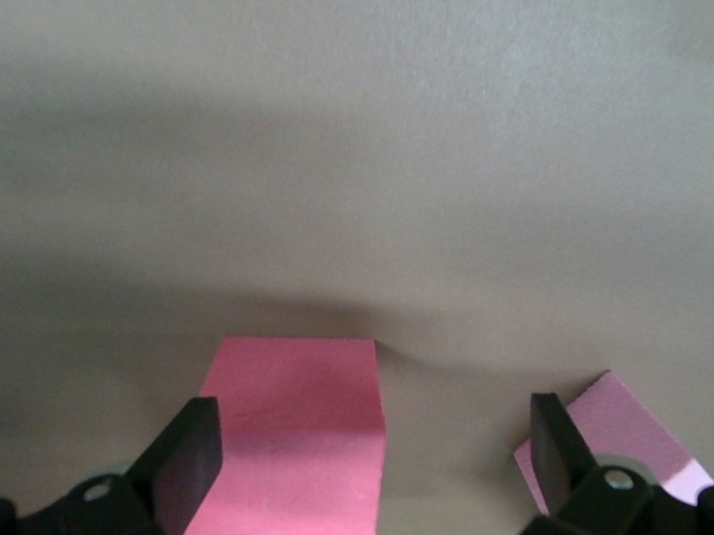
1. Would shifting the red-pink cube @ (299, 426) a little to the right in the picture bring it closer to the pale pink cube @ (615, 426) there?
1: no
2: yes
2: yes
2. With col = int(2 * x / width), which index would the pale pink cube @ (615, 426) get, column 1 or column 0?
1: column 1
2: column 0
1: column 1
